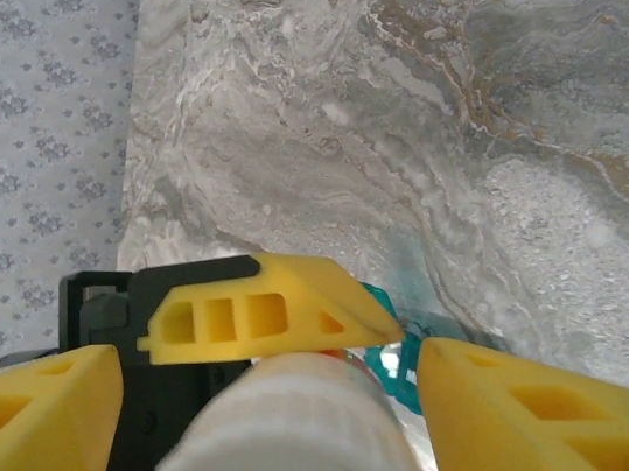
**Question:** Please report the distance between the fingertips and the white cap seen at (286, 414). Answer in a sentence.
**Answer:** From the fingertips, the distance to the white cap seen at (286, 414) comes to 35 mm.

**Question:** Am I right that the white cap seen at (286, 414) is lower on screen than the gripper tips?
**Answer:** Yes.

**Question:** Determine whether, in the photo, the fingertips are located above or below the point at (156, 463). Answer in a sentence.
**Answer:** In the photo, the fingertips are above the point at (156, 463).

